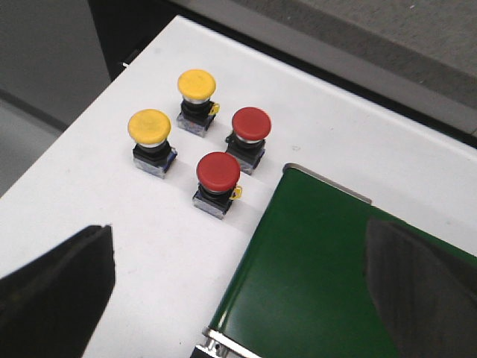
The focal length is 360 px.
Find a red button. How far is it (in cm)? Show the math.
Pixel: (218, 169)
Opposite edges: (197, 171), (239, 171)
Apparent size = 239 - 197 = 42 px
Actual size ≈ 3.6 cm
Distance = focal length · actual size / apparent size = 360 · 3.6 / 42 = 30.9 cm
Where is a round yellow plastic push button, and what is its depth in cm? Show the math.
Pixel: (150, 126)
Opposite edges: (128, 126), (171, 126)
Apparent size = 171 - 128 = 43 px
Actual size ≈ 3.7 cm
Distance = focal length · actual size / apparent size = 360 · 3.7 / 43 = 31.0 cm
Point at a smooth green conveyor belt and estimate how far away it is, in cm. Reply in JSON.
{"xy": [297, 300], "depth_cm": 27.5}
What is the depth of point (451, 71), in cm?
38.7
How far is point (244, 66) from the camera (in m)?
0.48
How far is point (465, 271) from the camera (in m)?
0.07
